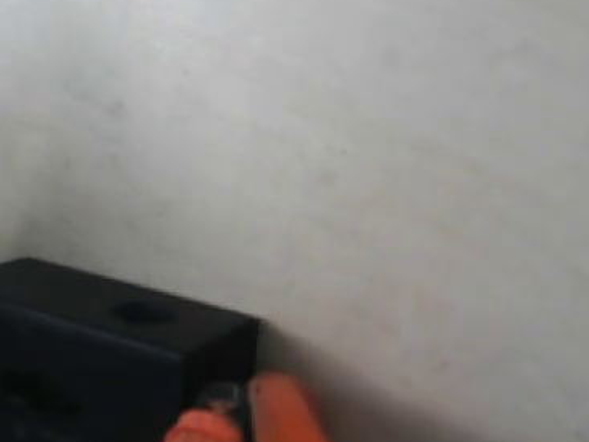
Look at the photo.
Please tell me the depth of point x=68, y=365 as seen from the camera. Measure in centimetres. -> Approximately 11 centimetres
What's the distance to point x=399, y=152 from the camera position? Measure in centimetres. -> Approximately 11 centimetres
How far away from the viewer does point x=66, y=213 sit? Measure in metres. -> Approximately 0.14 metres
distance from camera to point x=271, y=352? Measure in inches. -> Approximately 5 inches
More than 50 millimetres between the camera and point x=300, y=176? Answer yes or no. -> Yes
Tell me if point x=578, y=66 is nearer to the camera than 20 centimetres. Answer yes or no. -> Yes
